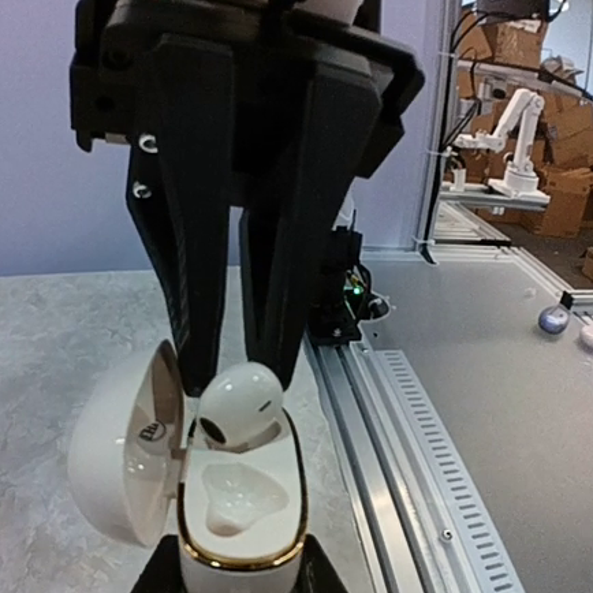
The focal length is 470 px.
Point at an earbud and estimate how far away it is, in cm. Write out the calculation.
Position in the image: (242, 403)
Opposite edges: (234, 451), (246, 363)
Apparent size = sqrt((246 - 234)**2 + (451 - 363)**2) = 89 px
Actual size ~ 1.7 cm
Distance from the camera = focal length * actual size / apparent size = 470 * 1.7 / 89 = 9.0 cm
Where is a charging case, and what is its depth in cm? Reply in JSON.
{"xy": [242, 503], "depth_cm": 7.6}
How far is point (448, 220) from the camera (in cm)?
103.5
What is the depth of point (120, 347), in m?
0.59
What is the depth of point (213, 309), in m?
0.10
